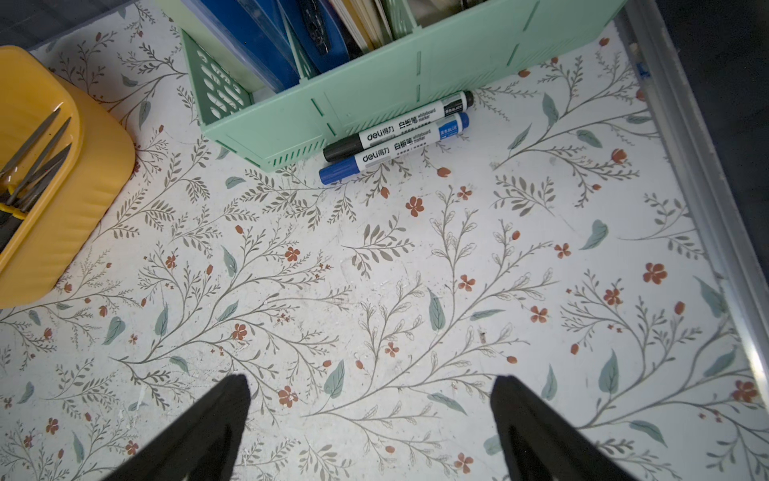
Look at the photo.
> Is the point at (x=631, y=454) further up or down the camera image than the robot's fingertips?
down
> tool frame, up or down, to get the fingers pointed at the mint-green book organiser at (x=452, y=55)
up
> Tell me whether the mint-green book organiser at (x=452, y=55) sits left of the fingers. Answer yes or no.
no
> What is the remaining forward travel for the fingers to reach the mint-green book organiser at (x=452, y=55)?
17.3 centimeters
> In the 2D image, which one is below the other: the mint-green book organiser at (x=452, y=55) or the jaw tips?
the jaw tips
